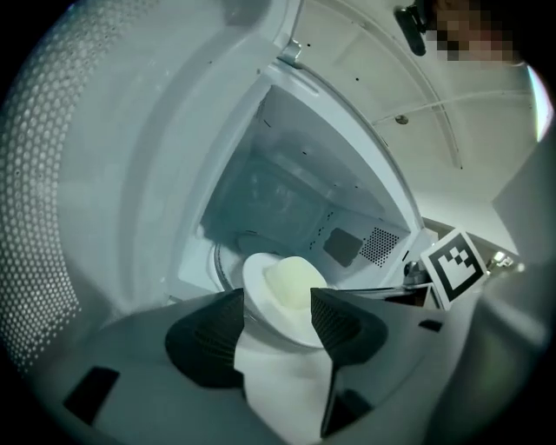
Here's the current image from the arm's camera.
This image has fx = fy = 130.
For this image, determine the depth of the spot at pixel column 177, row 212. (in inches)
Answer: 2.6
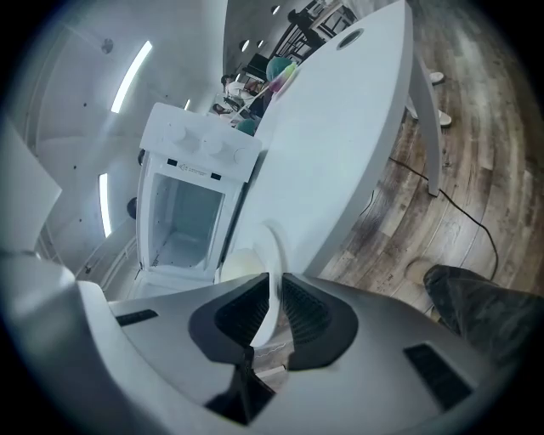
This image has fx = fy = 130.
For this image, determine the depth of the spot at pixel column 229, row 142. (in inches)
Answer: 8.8
